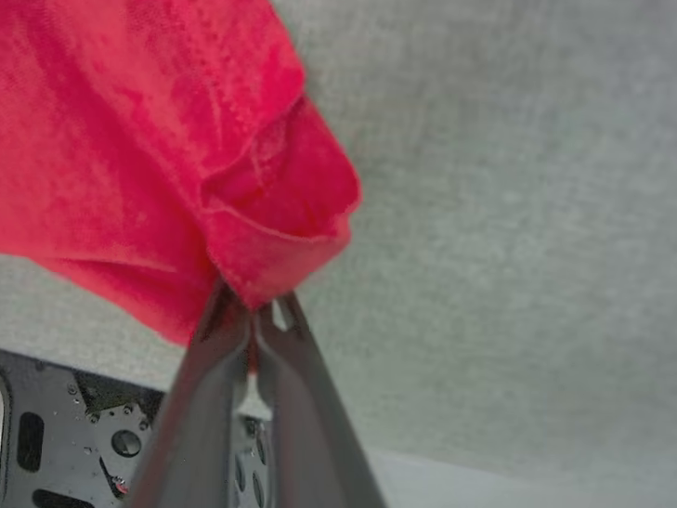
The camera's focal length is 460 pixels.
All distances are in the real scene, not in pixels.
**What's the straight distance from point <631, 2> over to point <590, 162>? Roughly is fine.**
33 millimeters

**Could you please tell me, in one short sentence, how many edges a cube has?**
A cube has 12 edges.

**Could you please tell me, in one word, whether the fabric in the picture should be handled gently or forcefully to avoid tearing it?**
Gently

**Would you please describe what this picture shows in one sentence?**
A gripper with dark fingers is at the edge of a folded red cloth lying on a grey-green surface, with some metal parts visible in the lower left corner.

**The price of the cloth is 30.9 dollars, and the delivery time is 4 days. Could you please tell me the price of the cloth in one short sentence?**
The price of the cloth is 30.9 dollars.

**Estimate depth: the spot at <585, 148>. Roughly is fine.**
112 millimeters

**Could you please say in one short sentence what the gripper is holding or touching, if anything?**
The gripper is touching a piece of red fabric between its fingertips.

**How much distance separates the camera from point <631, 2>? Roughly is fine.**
100 millimeters

